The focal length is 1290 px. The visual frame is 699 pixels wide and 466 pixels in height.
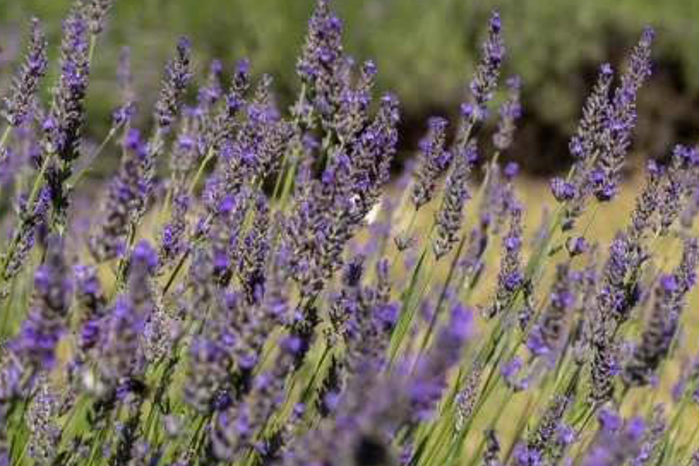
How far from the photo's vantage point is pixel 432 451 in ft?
6.48

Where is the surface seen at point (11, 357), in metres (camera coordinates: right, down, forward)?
(-0.38, 0.14, 1.45)

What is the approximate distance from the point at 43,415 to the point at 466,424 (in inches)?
24.6

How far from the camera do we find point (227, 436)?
1.30m

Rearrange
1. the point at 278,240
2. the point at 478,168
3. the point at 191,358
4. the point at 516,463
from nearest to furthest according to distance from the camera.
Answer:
the point at 191,358 → the point at 516,463 → the point at 278,240 → the point at 478,168

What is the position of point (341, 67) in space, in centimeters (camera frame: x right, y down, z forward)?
(-1, -26, 205)

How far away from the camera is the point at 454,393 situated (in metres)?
2.04

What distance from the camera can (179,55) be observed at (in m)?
1.86

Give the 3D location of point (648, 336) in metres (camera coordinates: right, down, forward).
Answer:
(0.36, 0.12, 1.55)

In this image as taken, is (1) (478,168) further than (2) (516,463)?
Yes

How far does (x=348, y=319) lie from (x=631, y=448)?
546mm

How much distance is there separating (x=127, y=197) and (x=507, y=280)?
745 mm

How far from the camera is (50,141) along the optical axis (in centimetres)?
174

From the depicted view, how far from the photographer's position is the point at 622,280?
6.40 ft

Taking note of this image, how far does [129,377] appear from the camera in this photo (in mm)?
1559

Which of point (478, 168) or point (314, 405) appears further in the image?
point (478, 168)

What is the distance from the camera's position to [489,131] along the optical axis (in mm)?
6937

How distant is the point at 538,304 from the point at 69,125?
3.24ft

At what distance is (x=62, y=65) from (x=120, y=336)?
0.53 metres

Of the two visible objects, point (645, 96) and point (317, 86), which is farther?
point (645, 96)

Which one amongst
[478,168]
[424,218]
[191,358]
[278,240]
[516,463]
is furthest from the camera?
[478,168]

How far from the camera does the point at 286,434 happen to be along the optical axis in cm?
167

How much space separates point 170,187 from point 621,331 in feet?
3.17
